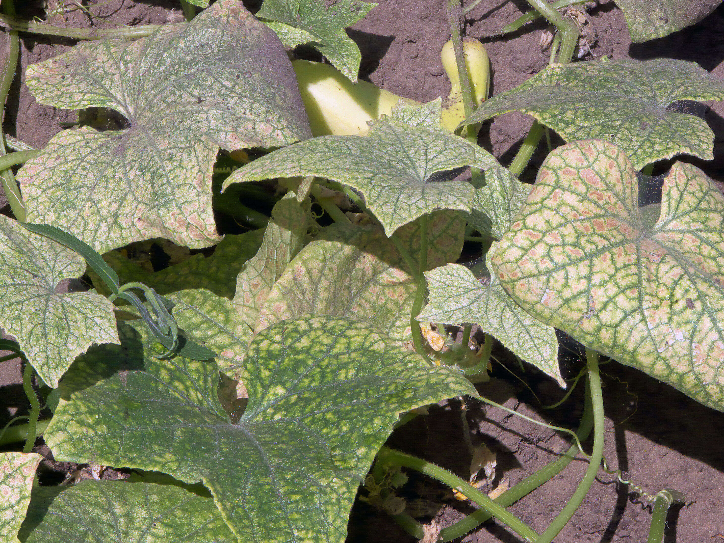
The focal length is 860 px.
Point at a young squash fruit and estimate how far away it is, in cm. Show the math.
Position in the image: (473, 76)
Edges: (452, 131), (473, 39)
Size in the image = sqrt((473 - 452)**2 + (131 - 39)**2) = 94 px
Actual size ~ 5.7 cm
Depth = focal length * actual size / size in the image = 860 * 5.7 / 94 = 52.1 cm
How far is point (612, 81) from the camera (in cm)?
45.1
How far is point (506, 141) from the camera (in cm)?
54.2
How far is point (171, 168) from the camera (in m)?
0.418
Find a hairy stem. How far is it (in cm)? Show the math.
Position in the image: (526, 149)
Edges: (513, 174), (540, 124)
Size in the image = sqrt((540 - 513)**2 + (174 - 124)**2) = 57 px
Actual size ~ 3.3 cm
Depth = focal length * actual size / size in the image = 860 * 3.3 / 57 = 49.8 cm
